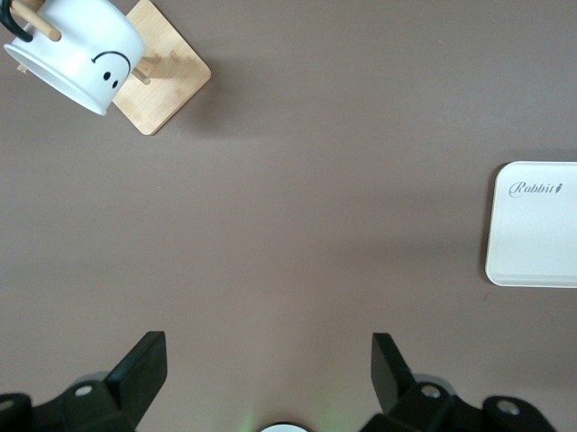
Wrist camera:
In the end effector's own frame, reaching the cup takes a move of 176 mm left, 194 mm up and 175 mm forward.
